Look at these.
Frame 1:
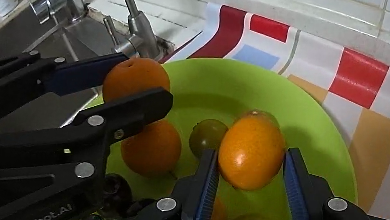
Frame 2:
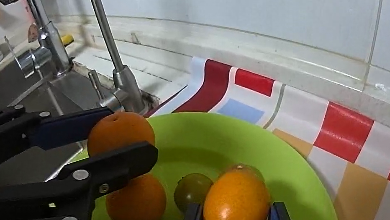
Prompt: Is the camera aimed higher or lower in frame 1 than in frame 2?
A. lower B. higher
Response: A

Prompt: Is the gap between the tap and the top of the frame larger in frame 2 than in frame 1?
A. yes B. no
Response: A

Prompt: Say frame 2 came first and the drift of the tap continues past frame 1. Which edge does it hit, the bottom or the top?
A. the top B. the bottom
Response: A

